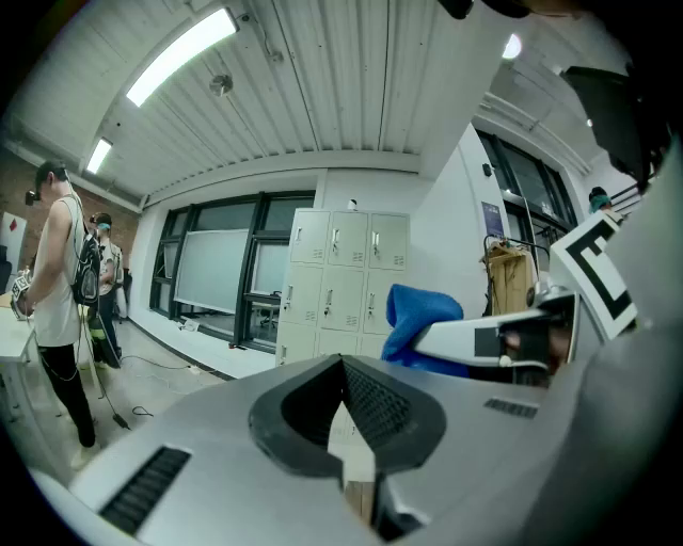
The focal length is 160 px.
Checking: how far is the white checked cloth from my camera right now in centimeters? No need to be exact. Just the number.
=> not in this picture
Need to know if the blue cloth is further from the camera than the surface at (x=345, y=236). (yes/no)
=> no
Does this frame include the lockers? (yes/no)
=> yes
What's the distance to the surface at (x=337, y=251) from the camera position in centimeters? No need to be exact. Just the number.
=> 116
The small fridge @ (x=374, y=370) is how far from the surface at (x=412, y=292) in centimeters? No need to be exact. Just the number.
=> small fridge not found
